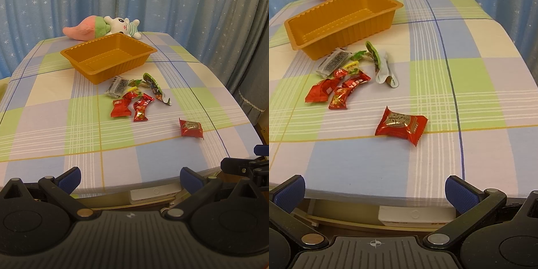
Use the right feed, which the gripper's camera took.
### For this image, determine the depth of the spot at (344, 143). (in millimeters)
315

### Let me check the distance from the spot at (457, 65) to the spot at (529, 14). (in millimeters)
927

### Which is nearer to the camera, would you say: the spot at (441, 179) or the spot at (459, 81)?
spot at (441, 179)

